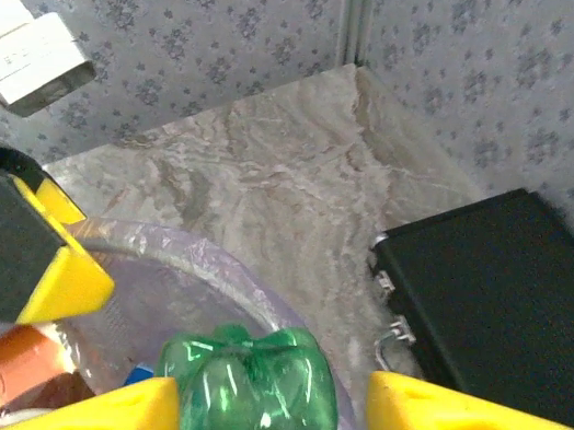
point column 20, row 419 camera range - 15.1 cm.
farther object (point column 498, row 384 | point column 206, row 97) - Point column 206, row 97.
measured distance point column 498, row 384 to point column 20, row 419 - 37.1 cm.
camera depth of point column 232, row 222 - 55.6 cm.
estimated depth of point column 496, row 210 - 48.3 cm.
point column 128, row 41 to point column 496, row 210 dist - 52.1 cm.
